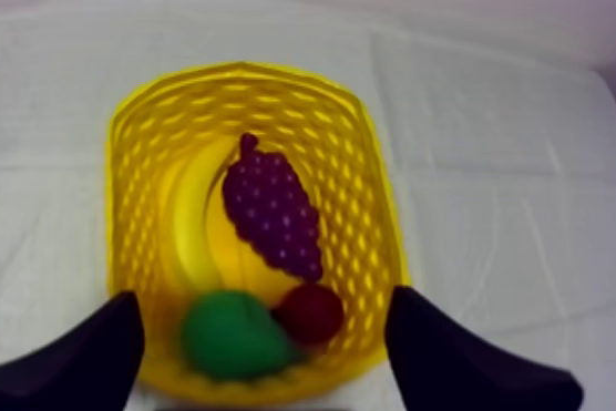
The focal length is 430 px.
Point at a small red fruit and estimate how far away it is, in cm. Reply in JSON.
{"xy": [312, 312], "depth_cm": 29.9}
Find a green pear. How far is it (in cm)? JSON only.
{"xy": [228, 335], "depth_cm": 22.0}
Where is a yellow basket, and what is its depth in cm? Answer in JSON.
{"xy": [362, 188], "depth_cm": 31.3}
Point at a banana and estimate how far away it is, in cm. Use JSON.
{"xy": [187, 222], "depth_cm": 31.9}
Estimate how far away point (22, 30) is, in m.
0.385
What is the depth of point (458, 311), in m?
0.369
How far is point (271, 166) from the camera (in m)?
0.330
